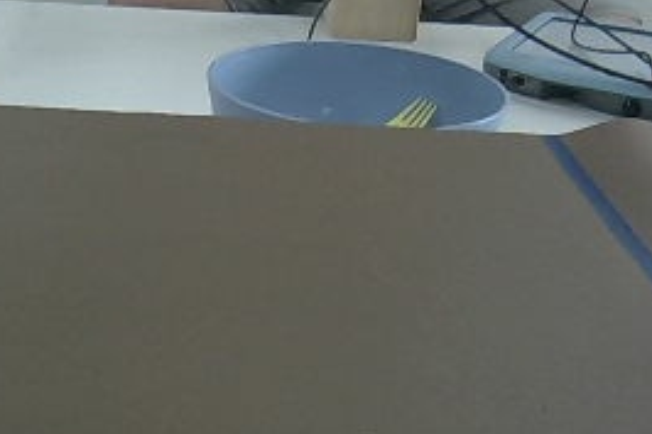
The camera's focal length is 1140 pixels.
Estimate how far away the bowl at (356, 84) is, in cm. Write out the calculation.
Physical size ≈ 19.6 cm
Edges: (209, 76), (502, 90)
Size in the image = √((502 - 209)² + (90 - 76)²) = 293 px
Depth = focal length · physical size / size in the image = 1140 · 19.6 / 293 = 76.3 cm
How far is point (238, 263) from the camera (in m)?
0.48
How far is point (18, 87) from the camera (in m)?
1.01
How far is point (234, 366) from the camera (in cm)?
40.9
